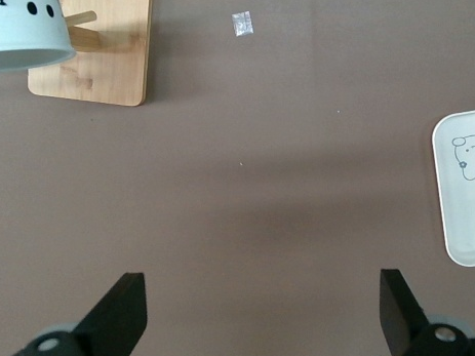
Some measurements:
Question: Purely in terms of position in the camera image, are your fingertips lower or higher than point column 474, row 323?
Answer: The fingertips are higher in the camera image.

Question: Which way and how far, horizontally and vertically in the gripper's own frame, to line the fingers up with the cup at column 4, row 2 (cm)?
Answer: The sideways and vertical offset from the gripper's axis to the cup at column 4, row 2 is 18.1 cm to the left and 13.8 cm up.

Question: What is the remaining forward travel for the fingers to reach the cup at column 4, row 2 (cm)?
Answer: Roughly 11.1 cm ahead of the tips.

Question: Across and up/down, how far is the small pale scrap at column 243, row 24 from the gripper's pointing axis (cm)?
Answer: Move 5.3 cm to the left and 17.0 cm up.

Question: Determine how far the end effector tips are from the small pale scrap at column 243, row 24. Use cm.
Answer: My estimate: 42.2 cm.

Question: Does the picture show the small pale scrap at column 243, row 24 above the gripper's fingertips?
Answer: Yes.

